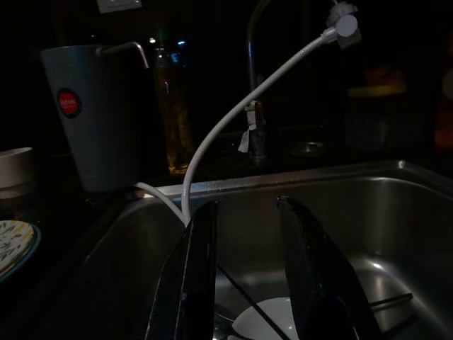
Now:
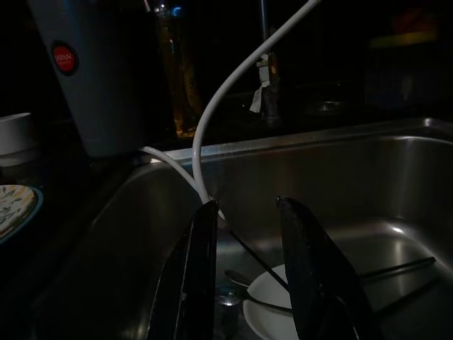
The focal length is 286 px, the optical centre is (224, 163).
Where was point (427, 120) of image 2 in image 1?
[400, 162]
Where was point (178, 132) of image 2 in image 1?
[171, 169]
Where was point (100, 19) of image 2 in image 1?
[103, 69]
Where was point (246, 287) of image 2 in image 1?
[232, 321]
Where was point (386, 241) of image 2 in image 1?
[368, 277]
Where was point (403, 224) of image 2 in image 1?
[382, 261]
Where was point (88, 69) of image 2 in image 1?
[89, 112]
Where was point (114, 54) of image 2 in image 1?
[114, 99]
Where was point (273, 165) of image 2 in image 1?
[259, 202]
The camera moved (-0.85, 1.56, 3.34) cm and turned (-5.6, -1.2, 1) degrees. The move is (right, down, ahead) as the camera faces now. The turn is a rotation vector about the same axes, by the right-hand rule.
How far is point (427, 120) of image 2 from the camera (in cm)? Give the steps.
Match in image 1: (400, 162)
Lens distortion: small
Corrected for the turn = (400, 162) rotated by (5.6, 1.2, -1) degrees = (409, 131)
Shift in x = 409 - 427 = -18 px
Pixels from centre = 409 - 224 = 185 px
Depth = (focal length · move right - pixels from centre · move ahead) / shift = (286 · (-0.85) - 185 · 3.34) / (-18) = (-243.1 - 617.9) / (-18) = -861 / (-18) = 47.8 cm
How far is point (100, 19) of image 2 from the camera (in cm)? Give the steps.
Match in image 1: (103, 69)
Lens distortion: small
Corrected for the turn = (103, 69) rotated by (5.6, 1.2, -1) degrees = (104, 40)
Shift in y = 40 - 19 = 21 px
Pixels from centre = 40 - 163 = -123 px
Depth = (focal length · move down - pixels from centre · move ahead) / shift = (286 · 1.56 - (-123) · 3.34) / 21 = (446.16 - (-410.82)) / 21 = 856.98 / 21 = 40.8 cm
